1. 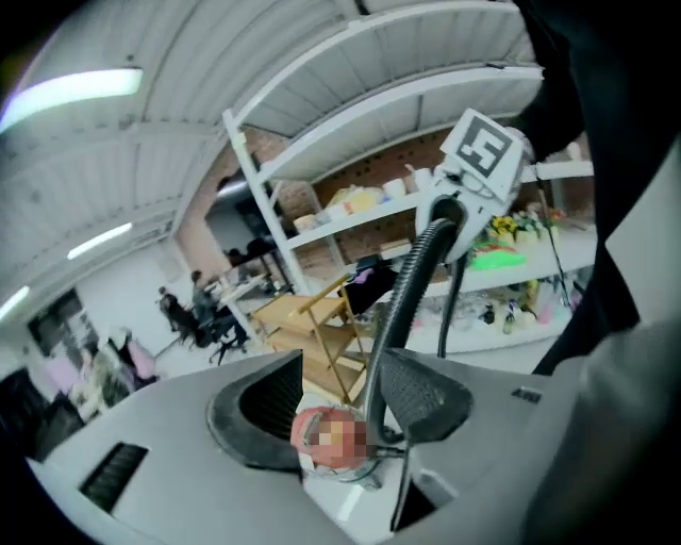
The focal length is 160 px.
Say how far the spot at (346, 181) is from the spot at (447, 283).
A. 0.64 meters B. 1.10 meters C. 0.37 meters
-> B. 1.10 meters
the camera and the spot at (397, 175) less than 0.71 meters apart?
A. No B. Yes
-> A. No
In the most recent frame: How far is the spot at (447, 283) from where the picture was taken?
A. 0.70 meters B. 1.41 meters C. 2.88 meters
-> A. 0.70 meters
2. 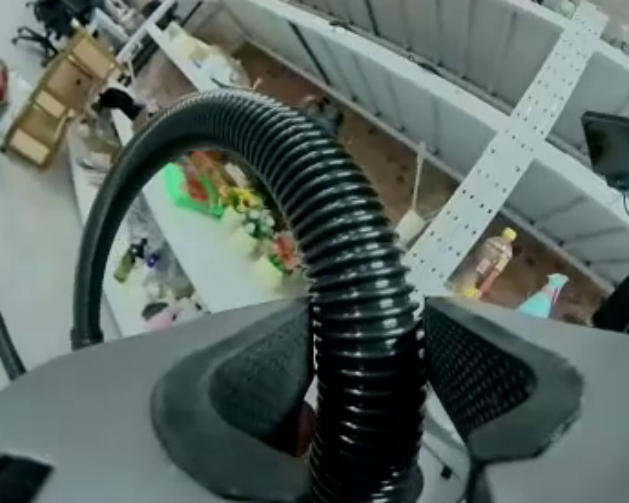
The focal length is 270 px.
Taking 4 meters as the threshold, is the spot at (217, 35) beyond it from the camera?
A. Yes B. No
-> B. No
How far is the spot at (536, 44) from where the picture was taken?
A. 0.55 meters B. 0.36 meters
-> A. 0.55 meters
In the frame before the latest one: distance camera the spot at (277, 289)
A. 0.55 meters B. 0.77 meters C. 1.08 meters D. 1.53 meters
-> D. 1.53 meters
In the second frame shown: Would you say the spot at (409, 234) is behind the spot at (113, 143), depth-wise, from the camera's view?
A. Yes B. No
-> B. No
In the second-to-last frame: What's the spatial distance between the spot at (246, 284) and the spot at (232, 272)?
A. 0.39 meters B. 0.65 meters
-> A. 0.39 meters
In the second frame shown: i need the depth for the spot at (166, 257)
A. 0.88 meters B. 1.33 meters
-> B. 1.33 meters
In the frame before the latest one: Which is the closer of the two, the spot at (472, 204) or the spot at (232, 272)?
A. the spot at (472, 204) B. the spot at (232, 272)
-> A. the spot at (472, 204)
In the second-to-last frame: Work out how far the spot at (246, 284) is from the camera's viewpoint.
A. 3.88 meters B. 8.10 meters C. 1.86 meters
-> C. 1.86 meters
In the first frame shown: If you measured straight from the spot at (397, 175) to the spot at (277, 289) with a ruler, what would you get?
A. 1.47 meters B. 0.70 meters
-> A. 1.47 meters
